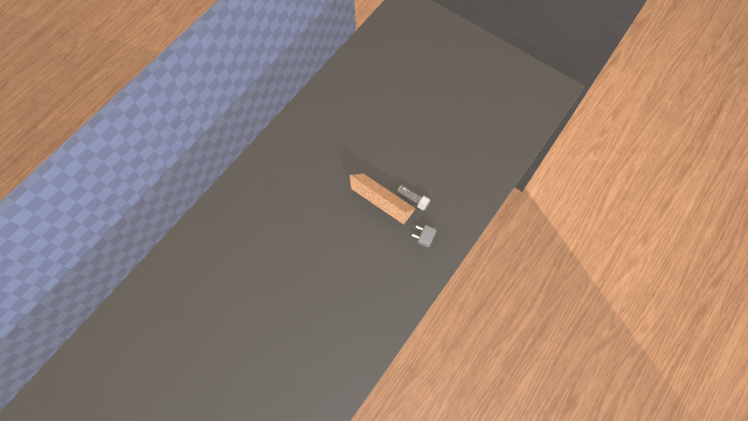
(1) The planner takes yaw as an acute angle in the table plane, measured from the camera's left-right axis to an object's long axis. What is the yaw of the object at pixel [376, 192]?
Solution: roughly 36 degrees
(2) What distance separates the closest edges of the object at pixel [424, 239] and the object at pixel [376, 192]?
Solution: roughly 2.3 cm
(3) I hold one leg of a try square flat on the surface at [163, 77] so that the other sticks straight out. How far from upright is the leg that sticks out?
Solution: roughly 90 degrees
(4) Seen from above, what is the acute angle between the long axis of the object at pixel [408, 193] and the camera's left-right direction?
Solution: roughly 34 degrees
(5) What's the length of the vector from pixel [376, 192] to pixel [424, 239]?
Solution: roughly 13.0 cm
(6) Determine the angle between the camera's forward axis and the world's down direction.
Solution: roughly 21 degrees
